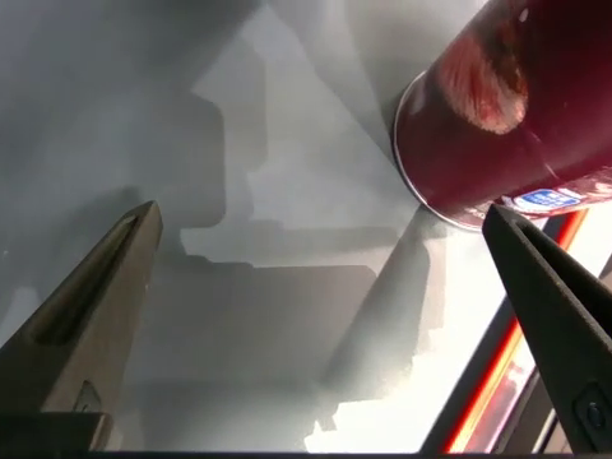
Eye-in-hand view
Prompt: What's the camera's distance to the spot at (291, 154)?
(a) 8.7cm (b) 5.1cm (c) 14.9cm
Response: (c) 14.9cm

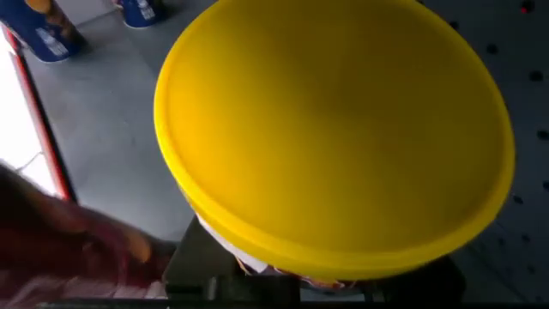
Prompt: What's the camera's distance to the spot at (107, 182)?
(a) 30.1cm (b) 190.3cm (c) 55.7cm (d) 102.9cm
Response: (a) 30.1cm

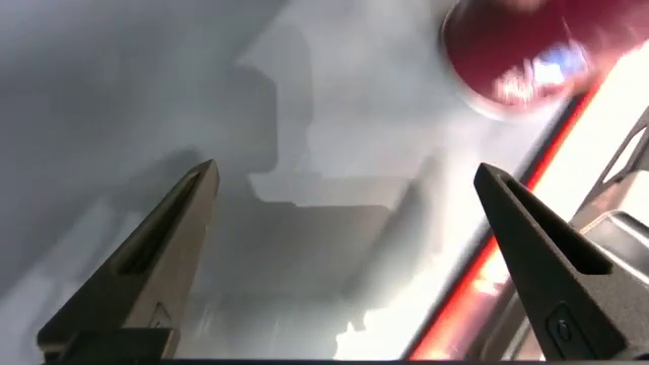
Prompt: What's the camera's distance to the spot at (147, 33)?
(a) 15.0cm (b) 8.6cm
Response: (a) 15.0cm

